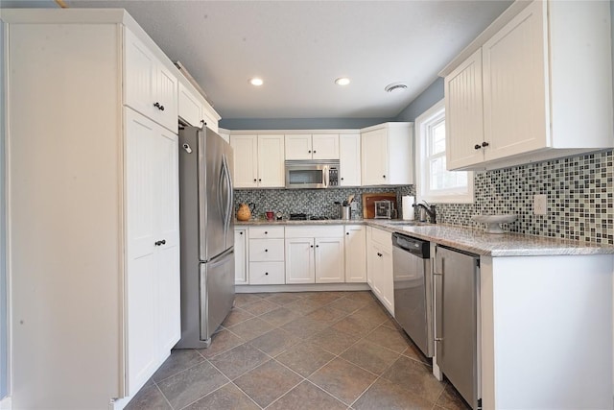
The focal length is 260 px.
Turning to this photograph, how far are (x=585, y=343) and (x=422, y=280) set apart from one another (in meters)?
0.76

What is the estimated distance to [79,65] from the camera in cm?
131

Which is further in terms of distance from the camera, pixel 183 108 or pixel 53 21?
pixel 183 108

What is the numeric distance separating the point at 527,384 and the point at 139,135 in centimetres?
233

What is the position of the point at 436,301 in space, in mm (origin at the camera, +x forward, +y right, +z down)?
(1608, 818, 603)

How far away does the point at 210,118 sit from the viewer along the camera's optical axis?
2.72 meters

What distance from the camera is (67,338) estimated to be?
1313 mm

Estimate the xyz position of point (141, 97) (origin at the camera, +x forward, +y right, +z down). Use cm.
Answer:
(147, -95, -62)

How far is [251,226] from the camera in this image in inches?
128

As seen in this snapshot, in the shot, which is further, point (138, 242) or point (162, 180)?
point (162, 180)

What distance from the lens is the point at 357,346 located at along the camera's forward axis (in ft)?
6.60

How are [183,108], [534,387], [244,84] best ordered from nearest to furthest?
[534,387] → [183,108] → [244,84]

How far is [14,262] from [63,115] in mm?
785

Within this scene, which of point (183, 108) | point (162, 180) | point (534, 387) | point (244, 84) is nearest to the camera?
point (534, 387)

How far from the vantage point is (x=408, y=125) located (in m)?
3.34

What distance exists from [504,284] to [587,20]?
1278 mm

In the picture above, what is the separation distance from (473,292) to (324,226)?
2088 millimetres

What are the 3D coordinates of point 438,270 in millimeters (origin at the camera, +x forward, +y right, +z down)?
(1574, 812, 402)

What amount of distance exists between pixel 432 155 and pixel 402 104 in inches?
32.9

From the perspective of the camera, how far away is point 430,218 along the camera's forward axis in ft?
9.27

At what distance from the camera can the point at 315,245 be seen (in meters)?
3.25

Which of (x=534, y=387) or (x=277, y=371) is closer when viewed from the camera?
(x=534, y=387)

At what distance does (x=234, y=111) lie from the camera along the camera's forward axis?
351 centimetres
